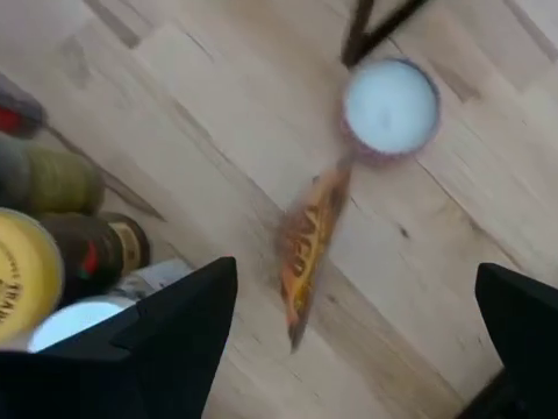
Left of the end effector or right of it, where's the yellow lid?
left

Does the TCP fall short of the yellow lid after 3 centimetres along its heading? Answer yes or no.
no

